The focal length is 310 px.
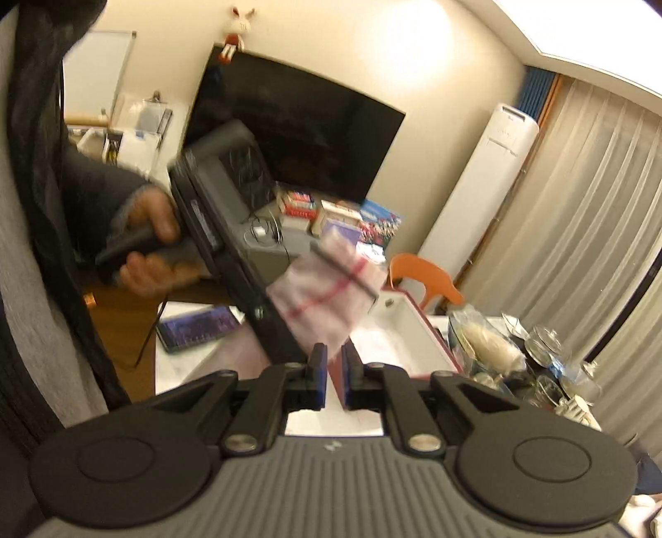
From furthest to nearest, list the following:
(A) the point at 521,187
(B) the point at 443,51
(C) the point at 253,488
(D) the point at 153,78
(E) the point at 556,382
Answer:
(A) the point at 521,187 > (B) the point at 443,51 > (D) the point at 153,78 > (E) the point at 556,382 > (C) the point at 253,488

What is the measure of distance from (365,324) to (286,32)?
1.56 meters

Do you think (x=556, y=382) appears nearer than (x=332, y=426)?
No

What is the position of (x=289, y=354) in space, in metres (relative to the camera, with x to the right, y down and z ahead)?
(-0.027, 0.038, 0.175)

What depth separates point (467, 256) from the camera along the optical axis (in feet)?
7.13

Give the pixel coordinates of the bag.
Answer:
[327, 294]

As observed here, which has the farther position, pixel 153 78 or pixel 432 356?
pixel 153 78

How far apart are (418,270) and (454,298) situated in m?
0.22

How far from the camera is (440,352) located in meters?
0.65

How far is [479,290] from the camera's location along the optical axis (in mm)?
2281

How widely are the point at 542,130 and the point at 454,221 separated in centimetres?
107.6

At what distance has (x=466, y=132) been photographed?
195.1 centimetres

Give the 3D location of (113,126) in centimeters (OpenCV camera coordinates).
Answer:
(-118.7, -85.9, 117.0)

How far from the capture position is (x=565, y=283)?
1759 mm

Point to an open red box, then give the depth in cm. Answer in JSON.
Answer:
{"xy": [397, 331], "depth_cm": 77.3}

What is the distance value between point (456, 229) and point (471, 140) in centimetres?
73.0

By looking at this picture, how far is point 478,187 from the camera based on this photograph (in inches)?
75.25

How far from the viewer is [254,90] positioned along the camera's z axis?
1334mm

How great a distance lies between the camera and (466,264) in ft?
7.80
